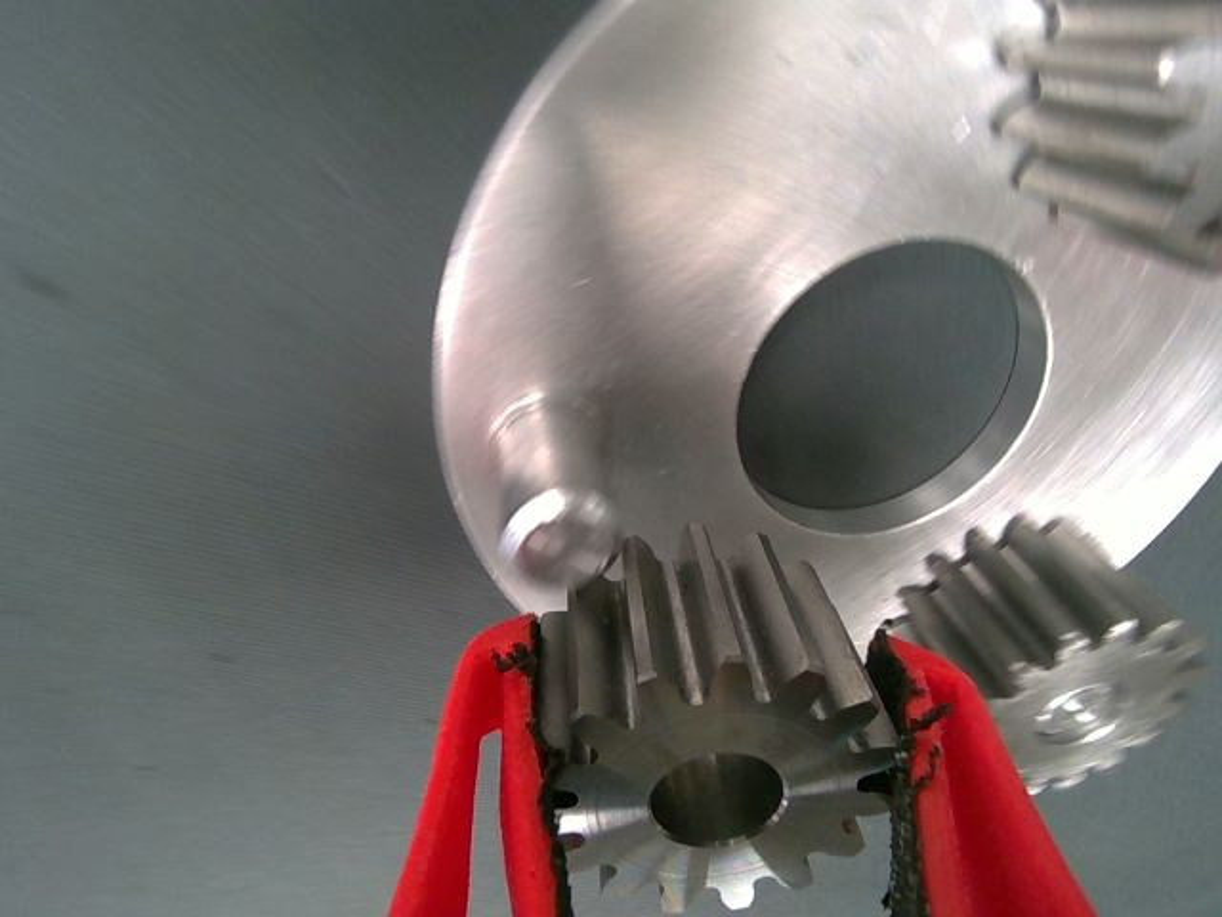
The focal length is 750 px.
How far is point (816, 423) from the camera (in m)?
0.126
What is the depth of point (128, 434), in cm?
10.8
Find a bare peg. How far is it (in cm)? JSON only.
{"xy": [550, 535], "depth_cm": 10.1}
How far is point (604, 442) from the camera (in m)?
0.113
